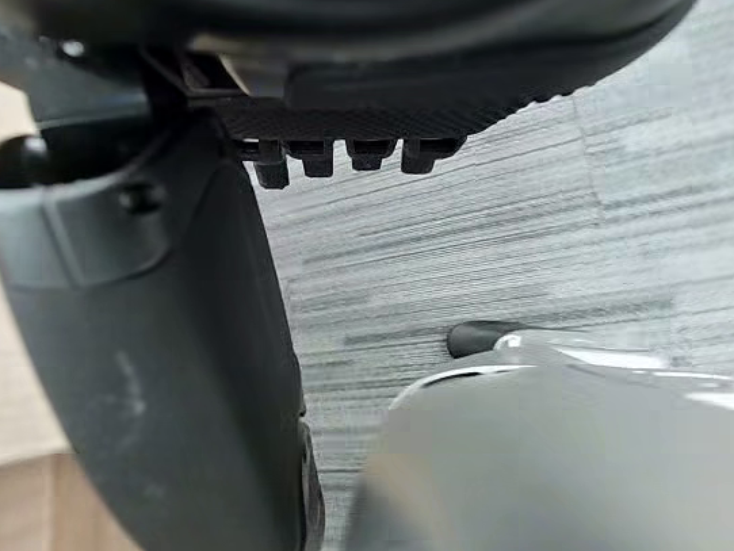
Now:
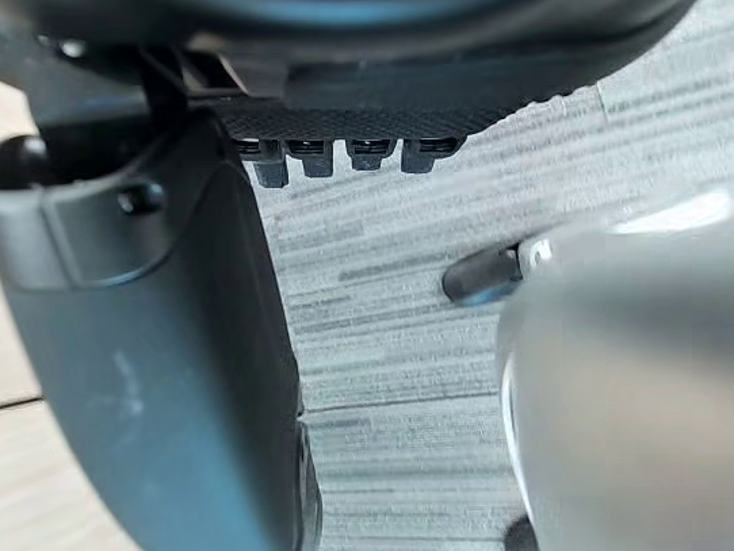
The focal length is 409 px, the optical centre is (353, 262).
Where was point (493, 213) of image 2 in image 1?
[494, 293]
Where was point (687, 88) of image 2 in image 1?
[680, 191]
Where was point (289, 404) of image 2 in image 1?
on the gripper
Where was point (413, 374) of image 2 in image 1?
hidden
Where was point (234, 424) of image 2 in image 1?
on the gripper
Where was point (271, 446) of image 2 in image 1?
on the gripper
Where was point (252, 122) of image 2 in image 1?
on the gripper
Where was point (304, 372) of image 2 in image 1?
hidden
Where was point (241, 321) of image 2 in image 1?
on the gripper
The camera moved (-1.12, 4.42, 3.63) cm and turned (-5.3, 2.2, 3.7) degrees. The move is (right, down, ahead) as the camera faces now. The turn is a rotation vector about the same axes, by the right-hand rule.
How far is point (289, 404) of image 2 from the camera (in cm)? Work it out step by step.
Same point in image 1: it moves with the camera, so can't triangulate
Estimated depth ≈ 8.2 cm
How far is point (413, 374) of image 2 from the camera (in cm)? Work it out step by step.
Same point in image 1: hidden, so can't triangulate
Estimated depth ≈ 57.3 cm
